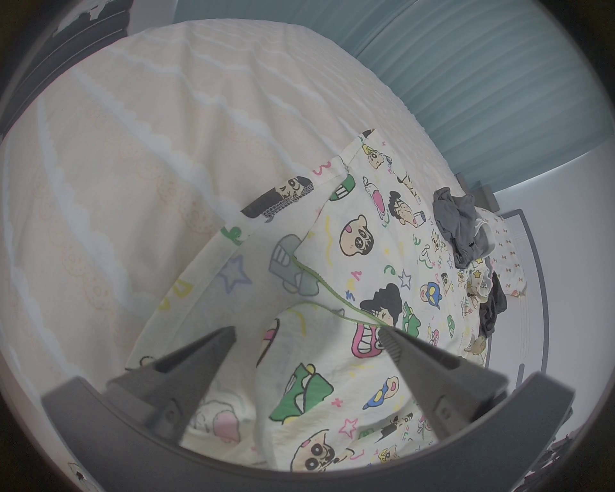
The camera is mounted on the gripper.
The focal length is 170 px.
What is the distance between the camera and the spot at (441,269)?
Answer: It's roughly 0.27 m from the lens.
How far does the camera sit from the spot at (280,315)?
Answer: About 0.10 m from the camera.
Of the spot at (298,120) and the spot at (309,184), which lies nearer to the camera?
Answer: The closer one is the spot at (309,184).
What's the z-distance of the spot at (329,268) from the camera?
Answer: 0.13 m or so.
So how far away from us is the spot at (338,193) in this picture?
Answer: The camera is 0.15 m from the spot at (338,193).
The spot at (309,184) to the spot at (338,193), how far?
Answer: About 0.03 m apart.
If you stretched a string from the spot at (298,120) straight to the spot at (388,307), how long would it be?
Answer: Looks like 0.22 m.
